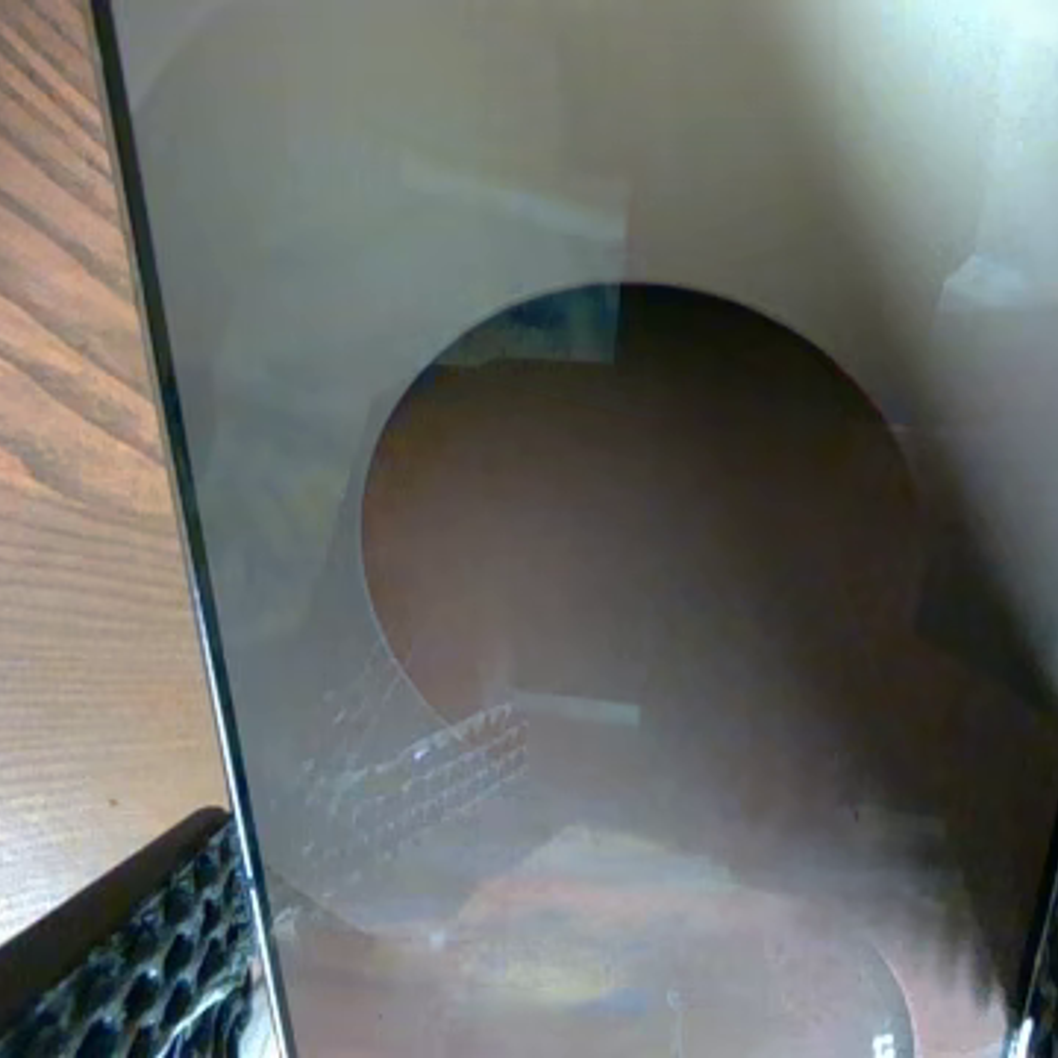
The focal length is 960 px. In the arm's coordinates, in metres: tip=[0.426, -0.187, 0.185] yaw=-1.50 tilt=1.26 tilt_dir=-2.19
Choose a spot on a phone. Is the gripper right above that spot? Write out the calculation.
Phone: at (648, 530)
Where the gripper would land: (645, 867)
Offset right in the image ≈ 0.022 m
Offset up in the image ≈ 0.028 m
Image right, in the arm's axes = (cos(yaw), sin(yaw)) = (cos(-1.50), sin(-1.50)) = (0.071, -0.997)
Image up, in the arm's axes = (-sin(yaw), cos(yaw)) = (0.997, 0.071)
Move = offset right × image right + offset up × image up = 0.022 × (0.071, -0.997) + 0.028 × (0.997, 0.071) = (0.029, -0.020) m
Target = tip + move = (0.426, -0.187) + (0.029, -0.020) = (0.455, -0.207) m
Distance to move = √(0.029² + (-0.020)²) = 0.035 m
Lined up (within 0.02 m)? 0.035 ≥ 0.02, so no
